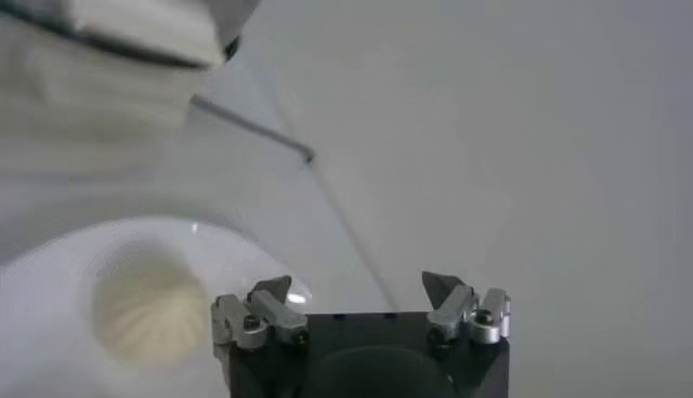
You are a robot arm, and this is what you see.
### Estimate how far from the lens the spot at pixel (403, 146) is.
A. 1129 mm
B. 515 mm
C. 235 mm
B

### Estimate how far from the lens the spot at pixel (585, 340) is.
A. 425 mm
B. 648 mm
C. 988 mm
A

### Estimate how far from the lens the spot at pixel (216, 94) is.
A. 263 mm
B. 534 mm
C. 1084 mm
B

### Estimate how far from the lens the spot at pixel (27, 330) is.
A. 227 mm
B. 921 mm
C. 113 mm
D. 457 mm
A

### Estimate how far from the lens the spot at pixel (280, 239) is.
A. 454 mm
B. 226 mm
A

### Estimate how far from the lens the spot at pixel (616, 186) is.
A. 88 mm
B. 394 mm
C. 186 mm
B

